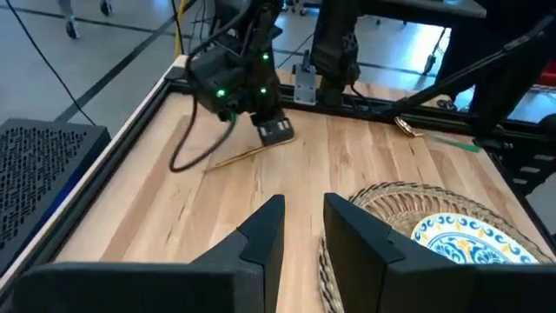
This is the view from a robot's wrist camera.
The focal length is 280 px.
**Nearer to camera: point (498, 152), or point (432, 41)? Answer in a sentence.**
Checking point (498, 152) against point (432, 41), the one with less depth is point (498, 152).

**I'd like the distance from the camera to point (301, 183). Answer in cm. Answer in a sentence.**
From the lens, point (301, 183) is about 49.3 cm away.

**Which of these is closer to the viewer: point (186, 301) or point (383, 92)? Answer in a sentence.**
Measured from the camera, the closer of point (186, 301) and point (383, 92) is point (186, 301).

